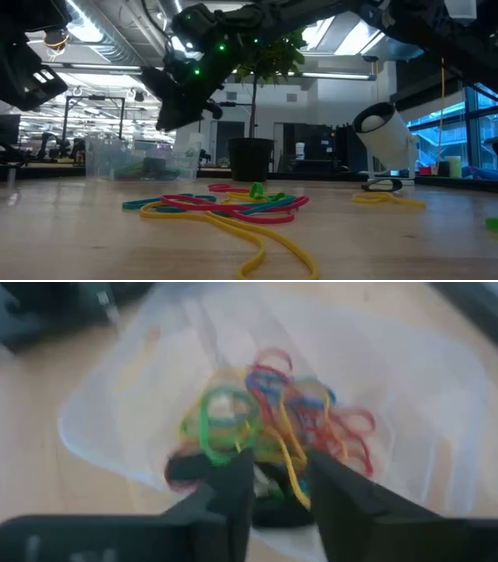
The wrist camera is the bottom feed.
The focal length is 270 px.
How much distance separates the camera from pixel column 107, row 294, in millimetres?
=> About 258 millimeters.
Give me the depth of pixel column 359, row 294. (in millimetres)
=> About 272 millimeters.
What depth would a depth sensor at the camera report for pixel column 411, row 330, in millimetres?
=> About 251 millimeters.
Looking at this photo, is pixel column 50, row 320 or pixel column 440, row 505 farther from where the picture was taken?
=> Pixel column 50, row 320.
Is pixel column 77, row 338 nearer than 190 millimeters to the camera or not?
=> Nope.
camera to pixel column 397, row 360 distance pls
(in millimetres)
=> About 238 millimeters.
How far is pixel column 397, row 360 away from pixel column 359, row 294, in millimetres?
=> About 84 millimeters.
